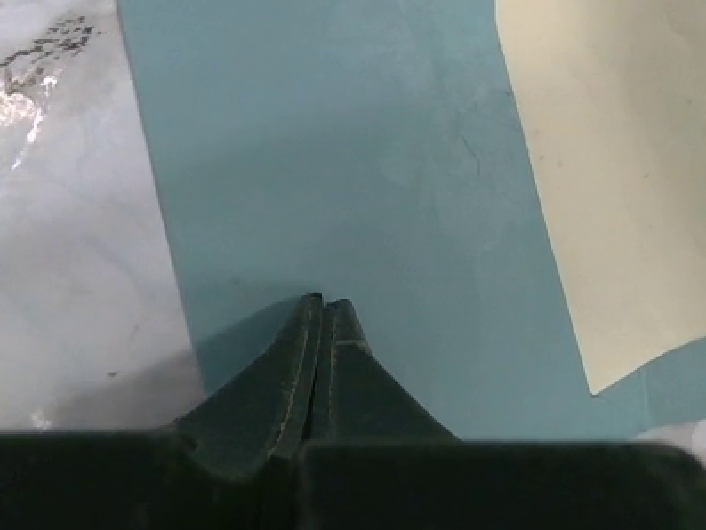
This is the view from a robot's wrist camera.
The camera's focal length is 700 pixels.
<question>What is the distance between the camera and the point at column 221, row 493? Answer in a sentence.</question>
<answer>The picture puts the point at column 221, row 493 at a depth of 4.3 centimetres.</answer>
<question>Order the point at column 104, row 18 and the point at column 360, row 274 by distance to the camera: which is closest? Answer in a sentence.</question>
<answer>Looking at the point at column 104, row 18 and the point at column 360, row 274, the camera sits closer to the point at column 104, row 18.</answer>
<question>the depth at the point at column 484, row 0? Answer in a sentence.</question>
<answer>Along the camera's viewing axis, the point at column 484, row 0 is 15.5 centimetres out.</answer>
